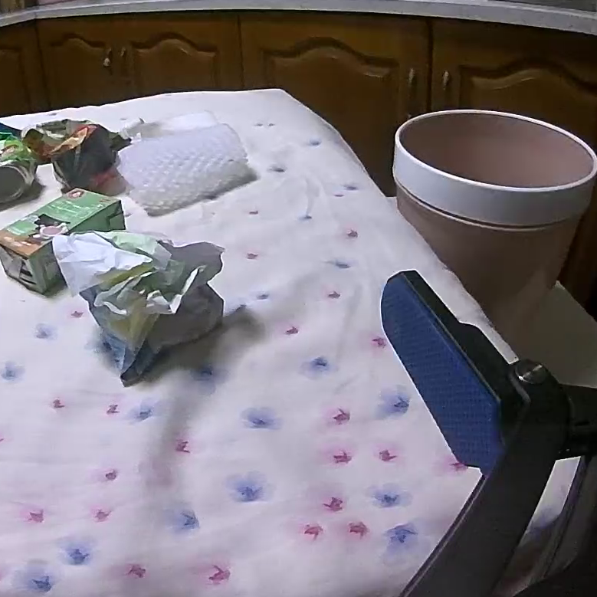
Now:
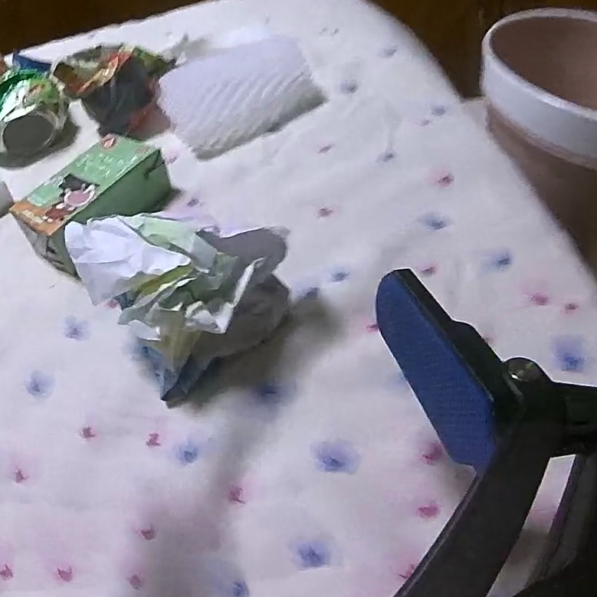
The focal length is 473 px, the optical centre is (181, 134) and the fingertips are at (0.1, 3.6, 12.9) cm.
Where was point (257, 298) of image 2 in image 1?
[198, 301]
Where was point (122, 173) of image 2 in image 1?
[88, 216]
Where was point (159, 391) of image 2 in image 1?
[118, 372]
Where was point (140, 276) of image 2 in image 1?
[112, 271]
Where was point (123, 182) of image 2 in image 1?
[88, 223]
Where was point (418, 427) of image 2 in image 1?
[326, 399]
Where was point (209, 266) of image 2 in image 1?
[165, 265]
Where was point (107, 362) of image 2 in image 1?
[72, 355]
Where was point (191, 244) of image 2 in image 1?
[153, 249]
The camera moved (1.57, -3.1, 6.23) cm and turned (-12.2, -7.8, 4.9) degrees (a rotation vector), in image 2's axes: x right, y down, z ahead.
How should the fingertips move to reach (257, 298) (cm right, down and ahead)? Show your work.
In image 1: (198, 301)
Lens distortion: small
Without the rotation = (198, 301) rotated by (12.2, 7.8, -4.9) degrees = (270, 191)
Shift in y = 191 - 298 = -107 px
Pixels from centre = 191 - 134 = 57 px
Depth = (focal length * move down - pixels from centre * move ahead) / shift = (473 * (-3.1) - 57 * 6.23) / (-107) = (-1466.3 - 355.11) / (-107) = -1821.41 / (-107) = 17.0 cm
Right of the camera ≈ 2.9 cm
Down from the camera ≈ 6.2 cm
Offset = (right, down, depth) - fingertips = (2.9, 6.2, 17.0) - (0.1, 3.6, 12.9) = (2.8, 2.6, 4.1) cm
Between the fingers? no
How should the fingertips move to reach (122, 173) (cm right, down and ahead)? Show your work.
In image 1: (88, 216)
Lens distortion: small
Without the rotation = (88, 216) rotated by (12.2, 7.8, -4.9) degrees = (157, 119)
Shift in y = 119 - 173 = -54 px
Pixels from centre = 119 - 134 = -15 px
Depth = (focal length * move down - pixels from centre * move ahead) / shift = (473 * (-3.1) - (-15) * 6.23) / (-54) = (-1466.3 - (-93.45)) / (-54) = -1372.85 / (-54) = 25.4 cm
Right of the camera = (x - centre x) * depth / focal length = (122 - 181) * 25.4 / 473 = -3.2 cm
Down from the camera = (y - centre y) * depth / focal length = (173 - 134) * 25.4 / 473 = 2.1 cm
Offset = (right, down, depth) - fingertips = (-3.2, 2.1, 25.4) - (0.1, 3.6, 12.9) = (-3.3, -1.5, 12.5) cm
Between the fingers? no
